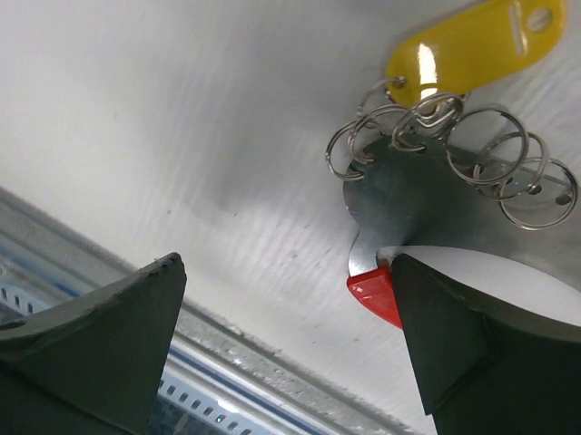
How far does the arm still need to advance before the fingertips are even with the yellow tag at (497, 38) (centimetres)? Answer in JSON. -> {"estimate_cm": 2.2}
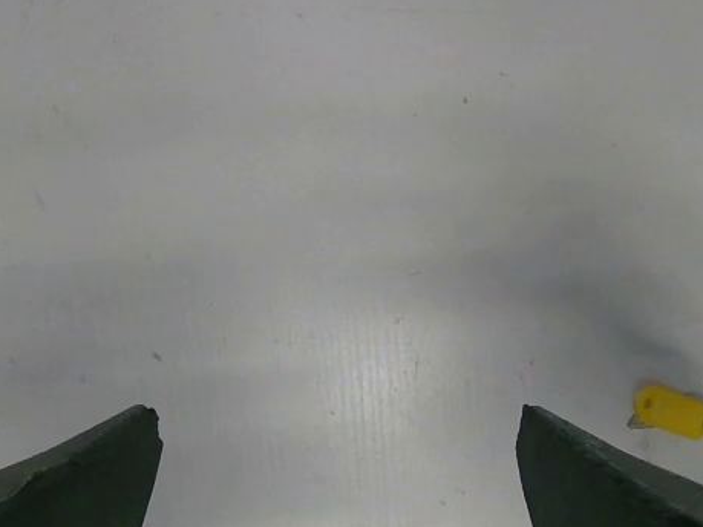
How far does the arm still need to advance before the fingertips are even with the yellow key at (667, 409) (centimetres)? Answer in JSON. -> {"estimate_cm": 10.4}
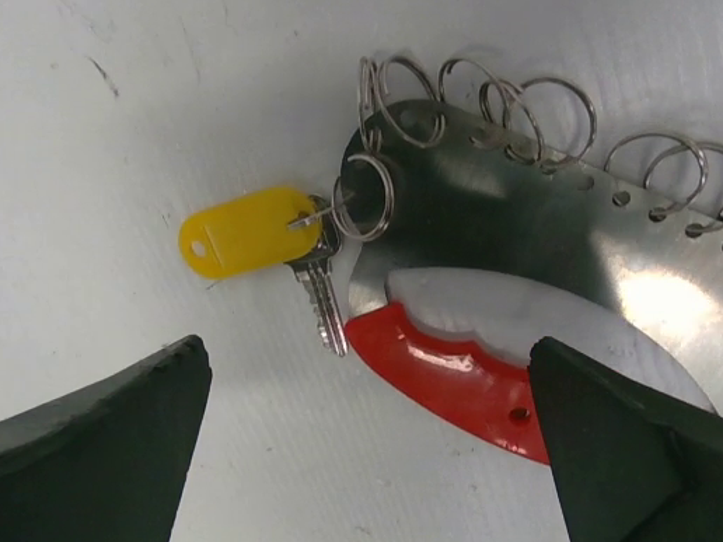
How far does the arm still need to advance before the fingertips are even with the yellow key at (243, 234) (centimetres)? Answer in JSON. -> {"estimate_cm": 3.5}
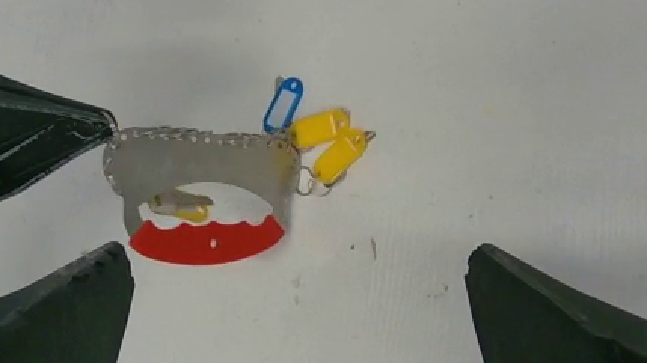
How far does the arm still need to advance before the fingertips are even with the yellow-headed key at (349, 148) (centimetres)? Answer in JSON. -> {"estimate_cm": 20.4}
